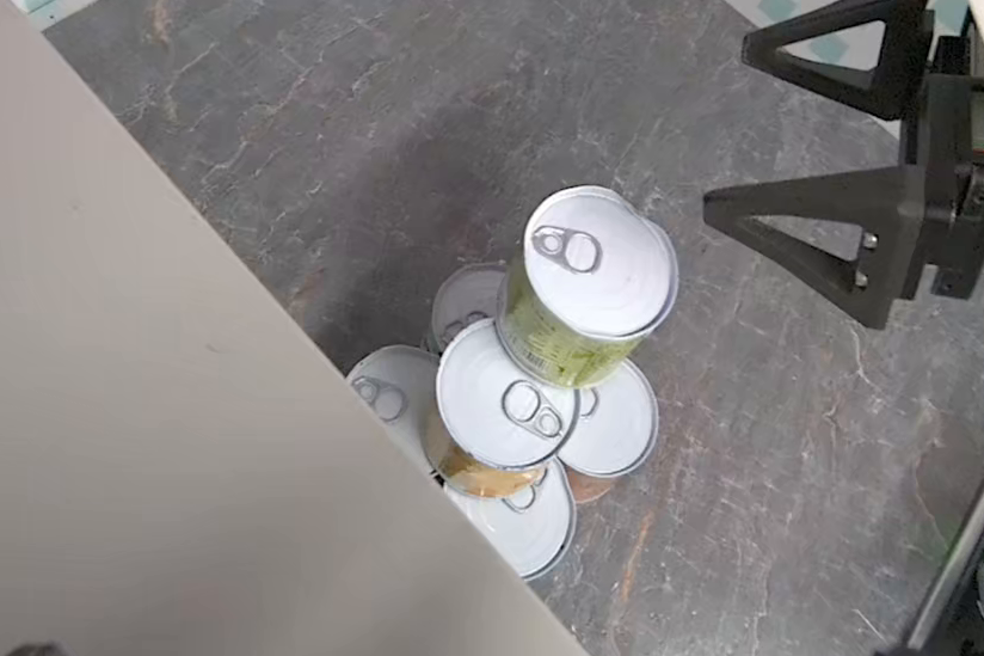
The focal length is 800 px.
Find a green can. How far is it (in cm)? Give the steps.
Position in the image: (595, 268)
Edge pixels: (518, 365), (641, 214)
Apparent span = sqrt((641 - 518)^2 + (365 - 214)^2) = 195 px
Actual span: about 9.1 cm
Distance = focal length * actual span / apparent span = 800 * 9.1 / 195 = 37.3 cm
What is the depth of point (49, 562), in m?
0.136
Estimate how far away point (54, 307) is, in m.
0.155
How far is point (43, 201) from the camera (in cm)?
16.5
